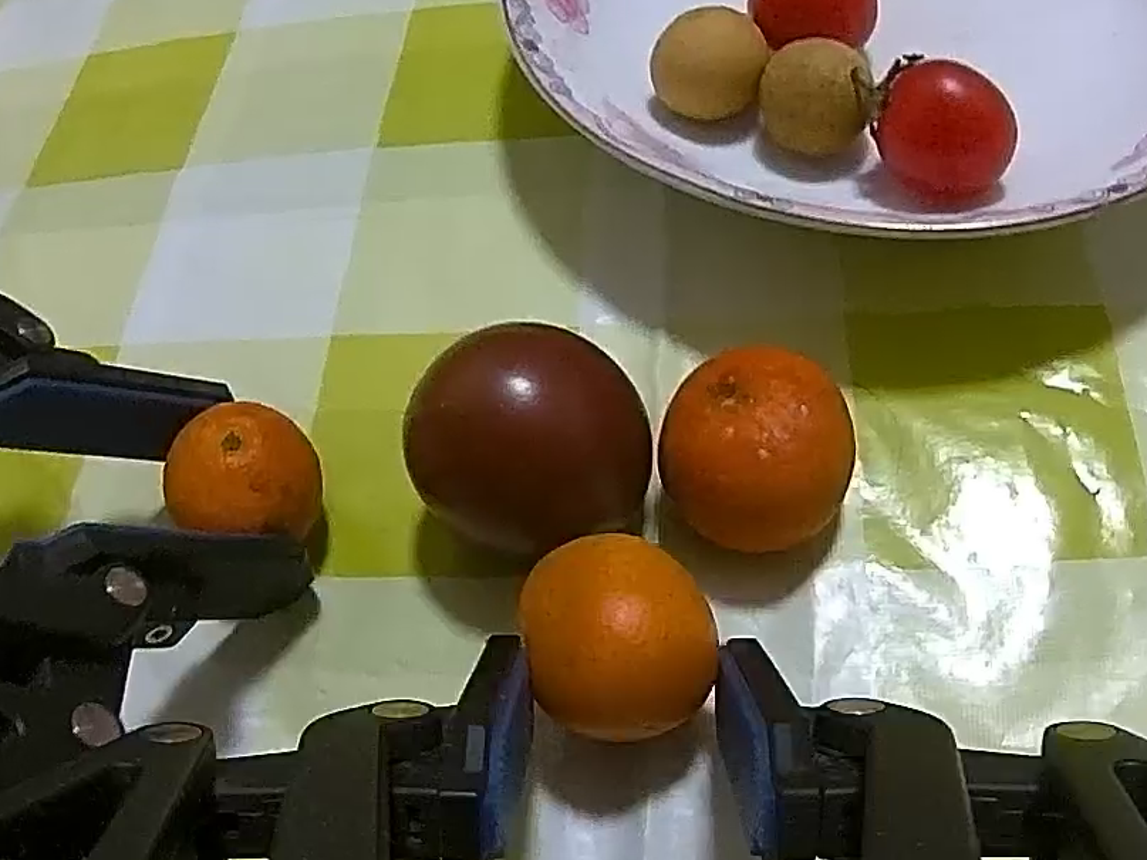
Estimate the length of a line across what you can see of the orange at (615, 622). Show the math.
True size ≈ 2.9 cm
Edge pixels: (596, 535), (643, 742)
Size in the image = √((643 − 596)² + (742 − 535)²) = 212 px
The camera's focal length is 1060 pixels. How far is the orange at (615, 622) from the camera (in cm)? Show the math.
Distance = focal length × true size ÷ size in the image = 1060 × 2.9 ÷ 212 = 14.5 cm
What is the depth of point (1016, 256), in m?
0.213
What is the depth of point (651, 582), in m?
0.140
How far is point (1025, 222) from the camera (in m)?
0.177
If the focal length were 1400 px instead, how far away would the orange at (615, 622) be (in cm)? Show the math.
Distance = focal length × true size ÷ size in the image = 1400 × 2.9 ÷ 212 = 19.2 cm
